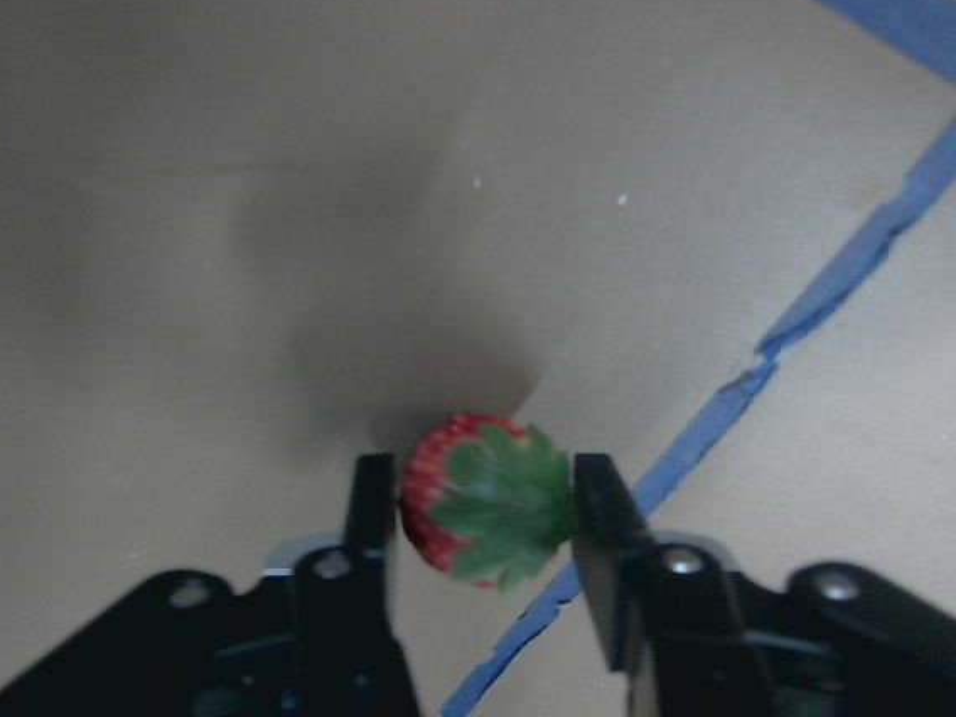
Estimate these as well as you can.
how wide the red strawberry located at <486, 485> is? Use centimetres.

3.2 cm

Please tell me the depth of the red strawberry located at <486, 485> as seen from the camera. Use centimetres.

13.4 cm

